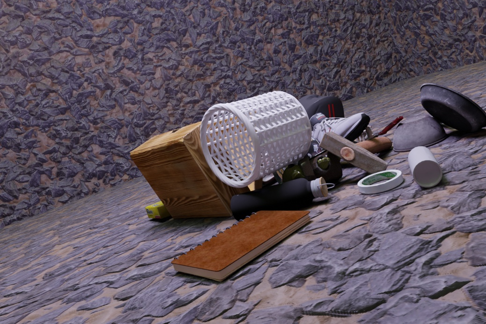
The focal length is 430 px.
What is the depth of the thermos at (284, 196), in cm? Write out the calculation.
Edge pixels: (231, 211), (327, 187)
True size across the view ≈ 21.4 cm
Apparent size = √((327 - 231)² + (211 - 187)²) = 99 px
Depth = focal length · true size / apparent size = 430 · 21.4 / 99 = 92.9 cm
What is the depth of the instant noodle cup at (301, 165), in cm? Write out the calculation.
Edge pixels: (277, 182), (319, 141)
True size across the view ≈ 16.0 cm
Apparent size = √((319 - 277)² + (182 - 141)²) = 59 px
Depth = focal length · true size / apparent size = 430 · 16.0 / 59 = 116.6 cm
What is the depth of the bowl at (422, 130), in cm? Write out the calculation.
Edge pixels: (392, 142), (444, 129)
True size across the view ≈ 14.3 cm
Apparent size = √((444 - 392)² + (142 - 129)²) = 54 px
Depth = focal length · true size / apparent size = 430 · 14.3 / 54 = 113.9 cm
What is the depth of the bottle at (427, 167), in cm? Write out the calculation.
Edge pixels: (412, 148), (435, 185)
True size across the view ≈ 8.8 cm
Apparent size = √((435 - 412)² + (185 - 148)²) = 44 px
Depth = focal length · true size / apparent size = 430 · 8.8 / 44 = 86.0 cm
